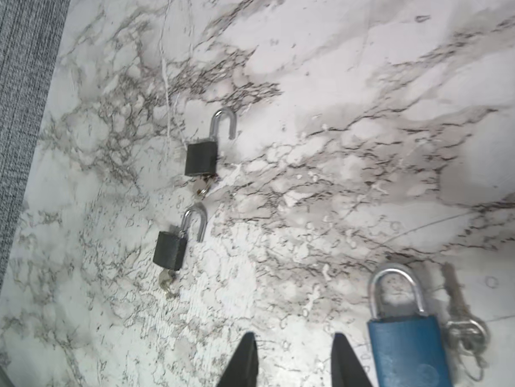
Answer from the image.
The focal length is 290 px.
Query: Align with the blue padlock seen at (410, 360): left or right?
A: left
B: right
Result: B
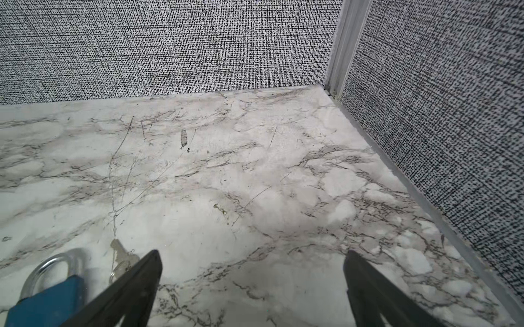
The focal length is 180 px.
Query: Align with the key seen at (121, 259): left or right?
A: right
B: left
Result: B
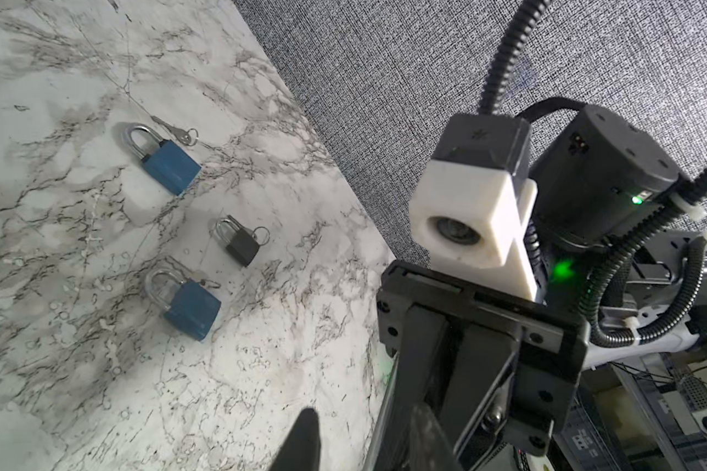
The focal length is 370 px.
Query: Align with the blue padlock seen at (170, 168): left or right?
A: left
B: right
Result: A
